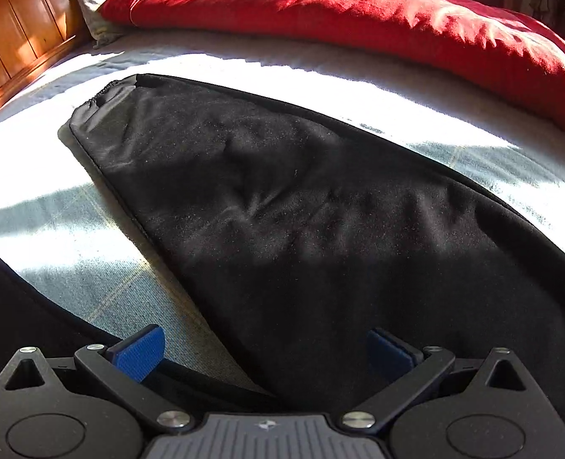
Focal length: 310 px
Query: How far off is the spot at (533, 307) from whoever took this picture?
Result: I'd estimate 175 millimetres.
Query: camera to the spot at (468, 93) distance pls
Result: It's roughly 370 millimetres from the lens.
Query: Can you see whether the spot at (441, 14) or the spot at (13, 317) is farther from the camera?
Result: The farther one is the spot at (441, 14).
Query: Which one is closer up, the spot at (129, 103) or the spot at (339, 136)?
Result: The spot at (339, 136) is closer.
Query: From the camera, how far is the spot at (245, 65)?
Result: Approximately 461 millimetres.
